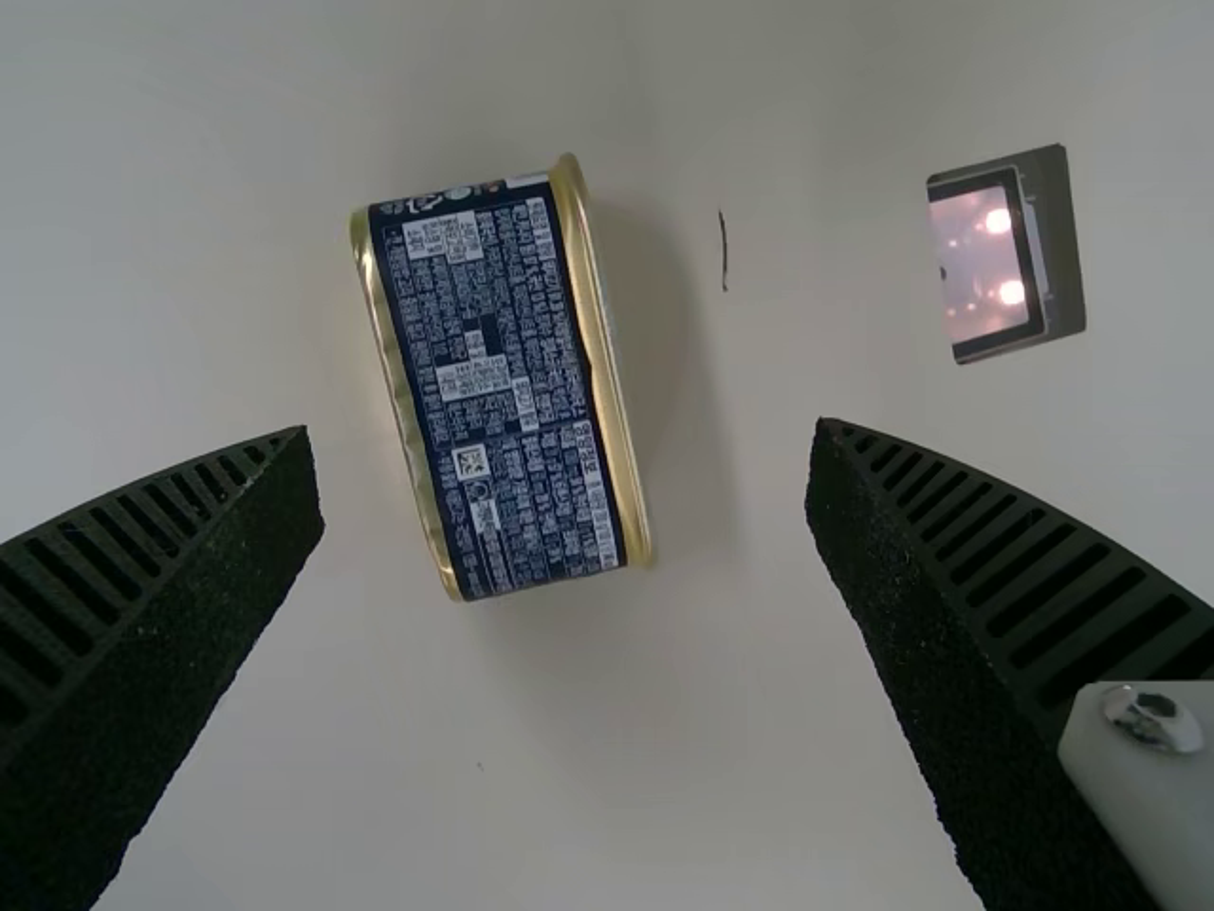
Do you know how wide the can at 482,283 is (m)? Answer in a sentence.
The width of the can at 482,283 is 0.049 m.
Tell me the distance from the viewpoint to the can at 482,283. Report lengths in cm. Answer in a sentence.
In camera coordinates, the can at 482,283 has a depth of 15.8 cm.
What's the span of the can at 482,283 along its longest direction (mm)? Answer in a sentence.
Tip to tip, the can at 482,283 measures about 91 mm.
